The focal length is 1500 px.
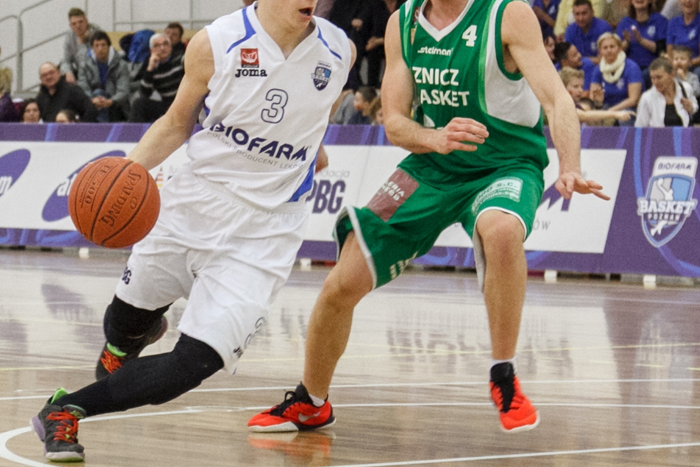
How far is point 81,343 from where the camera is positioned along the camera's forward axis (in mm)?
8625

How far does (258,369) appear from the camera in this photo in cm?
773

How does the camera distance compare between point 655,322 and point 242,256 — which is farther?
point 655,322

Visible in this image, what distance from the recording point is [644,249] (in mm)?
13633

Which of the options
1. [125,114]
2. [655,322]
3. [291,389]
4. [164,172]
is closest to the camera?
[291,389]

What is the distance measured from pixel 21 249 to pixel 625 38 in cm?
752

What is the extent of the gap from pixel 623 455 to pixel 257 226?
1.52m

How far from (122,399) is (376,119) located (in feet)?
39.0

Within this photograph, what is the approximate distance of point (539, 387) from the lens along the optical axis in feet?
23.2

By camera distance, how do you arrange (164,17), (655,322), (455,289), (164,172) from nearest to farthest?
1. (655,322)
2. (455,289)
3. (164,172)
4. (164,17)

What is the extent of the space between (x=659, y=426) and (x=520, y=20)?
167cm

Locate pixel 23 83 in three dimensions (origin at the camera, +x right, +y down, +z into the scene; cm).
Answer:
(-547, -252, 2526)

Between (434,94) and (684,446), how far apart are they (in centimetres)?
165

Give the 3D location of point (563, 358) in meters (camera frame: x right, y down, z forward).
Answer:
(1.17, 0.69, 8.25)

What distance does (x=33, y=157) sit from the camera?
17571mm

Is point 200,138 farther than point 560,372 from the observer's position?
No

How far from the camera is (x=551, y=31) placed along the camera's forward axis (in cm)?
1738

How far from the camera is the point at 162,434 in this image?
5.58m

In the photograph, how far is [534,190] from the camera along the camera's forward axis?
5767 millimetres

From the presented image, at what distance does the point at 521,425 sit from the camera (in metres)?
5.42

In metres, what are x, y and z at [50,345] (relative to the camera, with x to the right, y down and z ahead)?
(-1.68, 0.63, 8.49)

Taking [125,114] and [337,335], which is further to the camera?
[125,114]

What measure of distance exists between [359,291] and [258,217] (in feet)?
1.78
